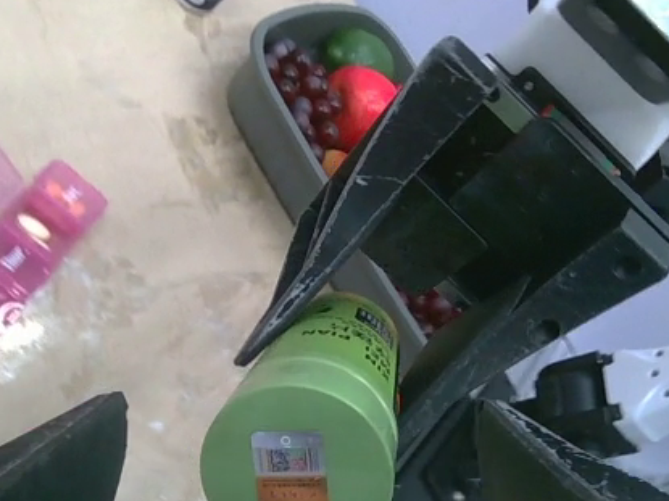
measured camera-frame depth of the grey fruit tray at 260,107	49.9 cm.
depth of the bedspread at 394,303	No bedspread in view.
